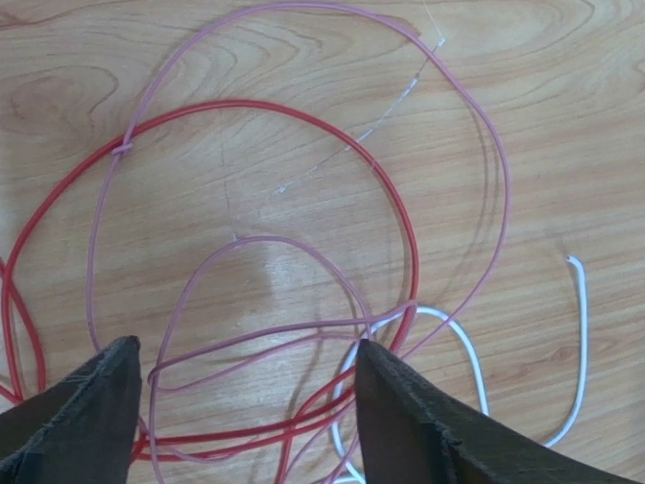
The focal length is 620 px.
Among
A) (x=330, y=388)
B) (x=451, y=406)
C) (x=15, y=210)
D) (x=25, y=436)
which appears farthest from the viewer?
(x=330, y=388)

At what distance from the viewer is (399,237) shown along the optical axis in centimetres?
19.8

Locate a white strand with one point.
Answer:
[581,344]

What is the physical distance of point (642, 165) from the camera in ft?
0.75

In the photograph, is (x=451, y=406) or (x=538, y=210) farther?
(x=538, y=210)

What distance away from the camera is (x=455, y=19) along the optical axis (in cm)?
19.4

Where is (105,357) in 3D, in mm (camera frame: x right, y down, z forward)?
(-45, 24, 122)

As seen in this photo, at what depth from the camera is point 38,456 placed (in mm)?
74

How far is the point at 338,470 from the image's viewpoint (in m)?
0.20

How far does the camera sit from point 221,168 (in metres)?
0.17

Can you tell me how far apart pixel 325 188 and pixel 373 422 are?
0.257 ft

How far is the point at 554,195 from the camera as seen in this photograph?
217mm

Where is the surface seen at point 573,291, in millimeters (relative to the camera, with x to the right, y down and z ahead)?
(86, 18, 226)

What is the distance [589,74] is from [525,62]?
25mm

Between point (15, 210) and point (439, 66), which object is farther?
point (439, 66)

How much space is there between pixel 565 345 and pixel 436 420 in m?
0.15

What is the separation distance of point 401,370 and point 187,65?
0.10 m

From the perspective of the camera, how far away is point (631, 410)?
24.6 centimetres
